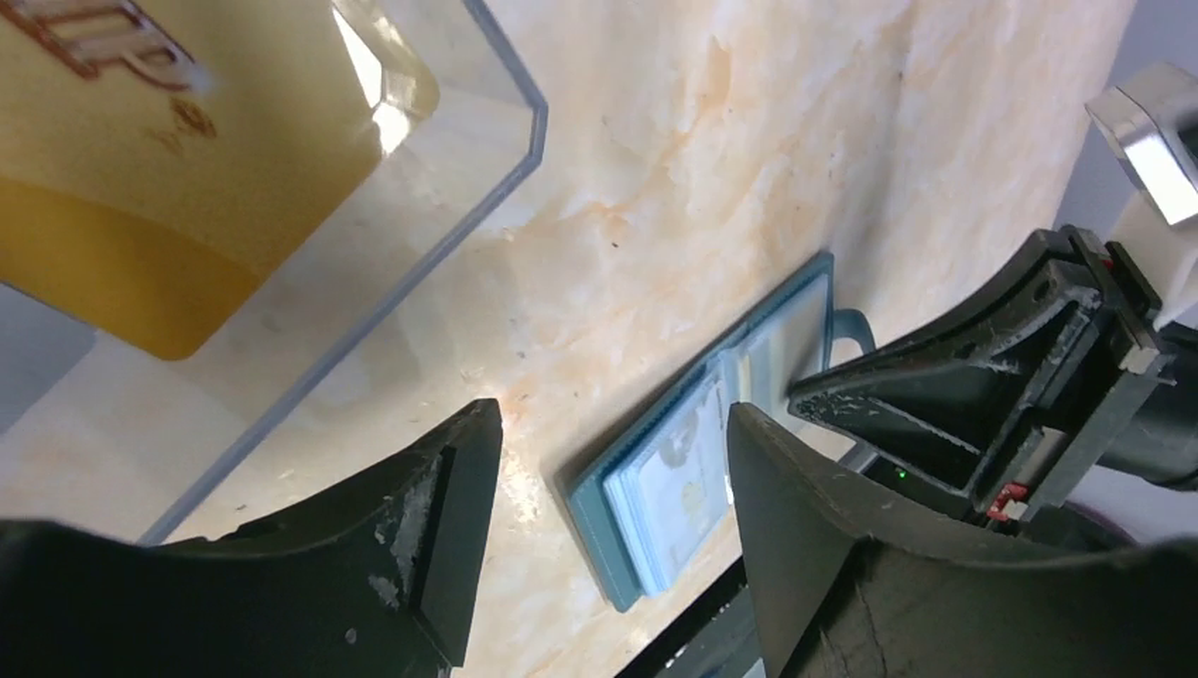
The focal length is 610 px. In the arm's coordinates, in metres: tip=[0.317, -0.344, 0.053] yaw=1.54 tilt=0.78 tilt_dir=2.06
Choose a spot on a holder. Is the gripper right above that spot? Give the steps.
Holder: at (692, 473)
Where the gripper would land: (516, 353)
Gap right in the picture: about 0.072 m
Gap up in the picture: about -0.080 m
Picture right, in the arm's axes = (cos(yaw), sin(yaw)) = (cos(1.54), sin(1.54)) = (0.031, 1.000)
Picture up, in the arm's axes = (-sin(yaw), cos(yaw)) = (-1.000, 0.031)
Move = gap right * picture right + gap up * picture up = 0.072 * (0.031, 1.000) + (-0.080) * (-1.000, 0.031) = (0.082, 0.070) m
Goal = tip + move = (0.317, -0.344) + (0.082, 0.070) = (0.399, -0.274) m
Distance to move = sqrt(0.082^2 + 0.070^2) = 0.108 m
Lined up (within 0.02 m)? 0.108 >= 0.02, so no
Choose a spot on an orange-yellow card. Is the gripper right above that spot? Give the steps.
Orange-yellow card: at (141, 170)
Where the gripper would land: (516, 353)
Gap right in the picture: about -0.071 m
Gap up in the picture: about 0.064 m
Picture right, in the arm's axes = (cos(yaw), sin(yaw)) = (cos(1.54), sin(1.54)) = (0.031, 1.000)
Picture up, in the arm's axes = (-sin(yaw), cos(yaw)) = (-1.000, 0.031)
Move = gap right * picture right + gap up * picture up = -0.071 * (0.031, 1.000) + 0.064 * (-1.000, 0.031) = (-0.066, -0.069) m
Goal = tip + move = (0.317, -0.344) + (-0.066, -0.069) = (0.251, -0.413) m
Distance to move = sqrt((-0.066)^2 + (-0.069)^2) = 0.095 m
Lined up (within 0.02 m)? 0.095 >= 0.02, so no
